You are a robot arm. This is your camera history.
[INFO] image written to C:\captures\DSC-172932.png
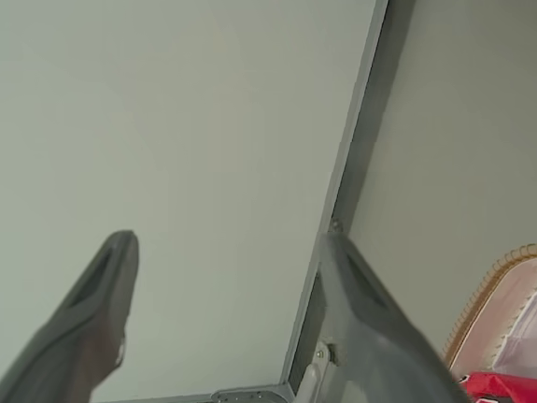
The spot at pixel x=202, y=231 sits 86 cm from the camera.
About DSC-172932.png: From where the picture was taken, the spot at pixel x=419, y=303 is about 77 cm away.
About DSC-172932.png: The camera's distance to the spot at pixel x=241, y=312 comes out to 98 cm.
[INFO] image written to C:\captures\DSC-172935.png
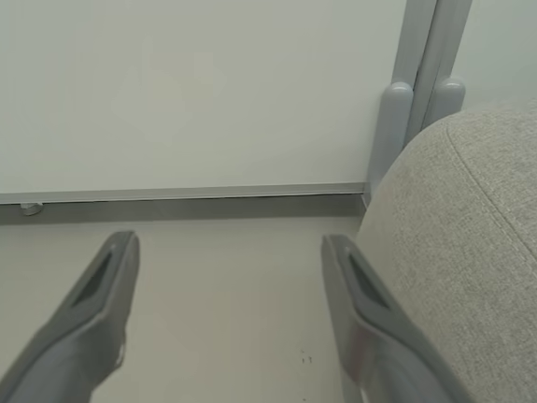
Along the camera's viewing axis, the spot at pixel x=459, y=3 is 61 cm out.
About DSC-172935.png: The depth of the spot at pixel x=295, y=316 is 64 cm.
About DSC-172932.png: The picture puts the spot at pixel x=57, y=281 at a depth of 82 cm.
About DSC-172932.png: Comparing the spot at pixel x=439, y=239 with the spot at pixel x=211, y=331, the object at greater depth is the spot at pixel x=211, y=331.
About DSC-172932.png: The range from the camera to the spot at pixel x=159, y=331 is 95 cm.
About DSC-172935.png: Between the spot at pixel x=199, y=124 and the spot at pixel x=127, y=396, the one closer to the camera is the spot at pixel x=127, y=396.
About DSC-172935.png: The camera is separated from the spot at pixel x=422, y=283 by 31 cm.
